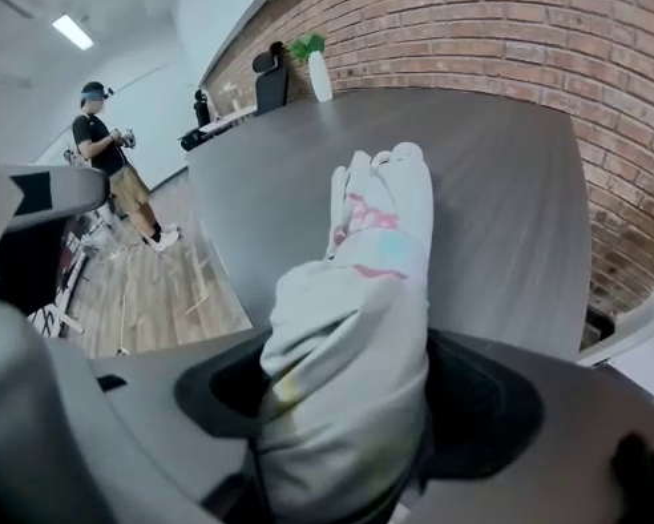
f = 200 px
Report the depth value at the surface at (221,75).
A. 3027 mm
B. 5040 mm
C. 1092 mm
D. 1818 mm
D. 1818 mm
Report the depth value at the surface at (309,154).
A. 510 mm
B. 306 mm
B. 306 mm
Report the depth value at the surface at (266,132).
A. 777 mm
B. 1731 mm
C. 1160 mm
D. 521 mm
D. 521 mm
Report the depth value at the surface at (200,196).
A. 332 mm
B. 2690 mm
C. 667 mm
D. 1339 mm
A. 332 mm
Report the depth value at the surface at (511,326).
A. 93 mm
B. 152 mm
C. 250 mm
A. 93 mm
